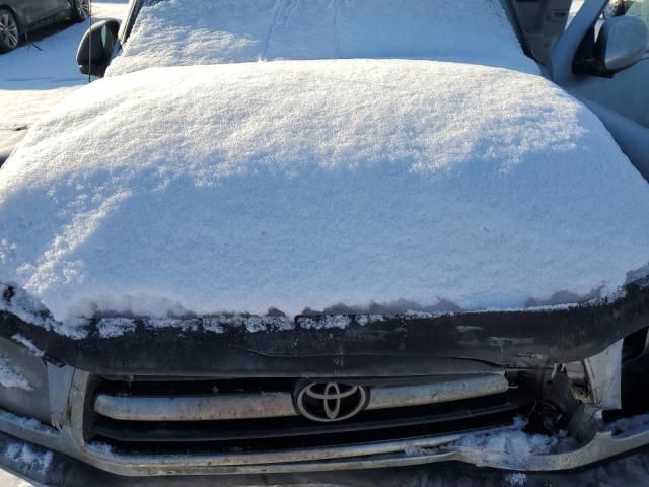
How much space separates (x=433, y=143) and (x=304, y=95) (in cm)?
47

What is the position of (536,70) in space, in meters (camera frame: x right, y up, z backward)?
(0.84, 0.69, -2.41)

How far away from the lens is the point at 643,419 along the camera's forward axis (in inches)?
63.4

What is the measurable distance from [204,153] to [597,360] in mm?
1126

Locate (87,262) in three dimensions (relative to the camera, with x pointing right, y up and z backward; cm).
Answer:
(-55, -4, -142)

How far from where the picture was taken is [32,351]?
1442 millimetres

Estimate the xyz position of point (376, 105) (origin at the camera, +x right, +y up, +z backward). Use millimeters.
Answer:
(157, 415, -1821)

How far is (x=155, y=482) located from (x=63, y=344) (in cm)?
49

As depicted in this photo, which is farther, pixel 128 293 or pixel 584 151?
pixel 584 151

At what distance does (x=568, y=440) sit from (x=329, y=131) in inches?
40.5

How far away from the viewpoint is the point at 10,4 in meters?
8.48

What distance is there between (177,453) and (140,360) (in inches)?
12.9

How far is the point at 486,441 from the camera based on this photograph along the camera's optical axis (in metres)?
1.57

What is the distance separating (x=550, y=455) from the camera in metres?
1.53

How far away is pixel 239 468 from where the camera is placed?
5.24 feet

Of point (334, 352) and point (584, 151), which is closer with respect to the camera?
point (334, 352)

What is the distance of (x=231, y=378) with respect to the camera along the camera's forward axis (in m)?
1.56

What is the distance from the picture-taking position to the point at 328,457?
5.14ft

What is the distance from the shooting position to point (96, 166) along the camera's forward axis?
1.59 metres

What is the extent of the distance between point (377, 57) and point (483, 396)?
1508 mm

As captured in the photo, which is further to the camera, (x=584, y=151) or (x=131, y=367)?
(x=584, y=151)
